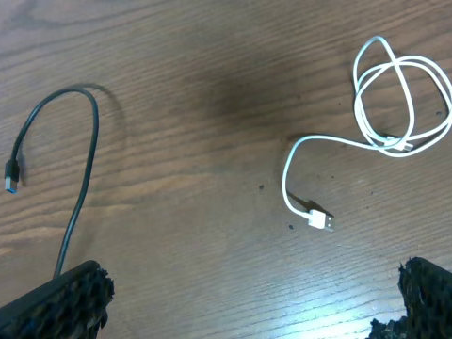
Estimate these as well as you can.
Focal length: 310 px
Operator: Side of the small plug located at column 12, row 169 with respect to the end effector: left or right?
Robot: left
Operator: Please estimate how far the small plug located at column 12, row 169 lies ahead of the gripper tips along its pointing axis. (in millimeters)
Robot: 208
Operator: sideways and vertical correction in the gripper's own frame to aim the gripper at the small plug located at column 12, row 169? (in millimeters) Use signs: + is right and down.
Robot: [-249, 64]
